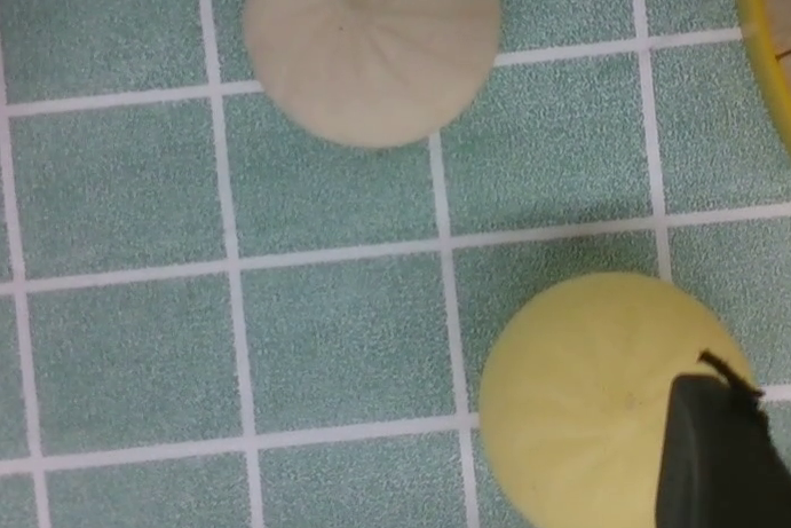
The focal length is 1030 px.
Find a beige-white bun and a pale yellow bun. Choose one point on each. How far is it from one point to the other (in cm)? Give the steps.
Beige-white bun: at (371, 17), depth ≈ 19.0 cm
Pale yellow bun: at (591, 410), depth ≈ 18.7 cm
Difference across the image ≈ 8.2 cm
Depth difference = 19.0 − 18.7 = 0.3 cm
Straight-line distance = √(difference across the image² + depth difference²) = √(8.2² + 0.3²) = 8.2 cm
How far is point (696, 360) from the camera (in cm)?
19.1
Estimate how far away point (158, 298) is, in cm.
22.3
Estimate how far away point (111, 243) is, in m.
0.223
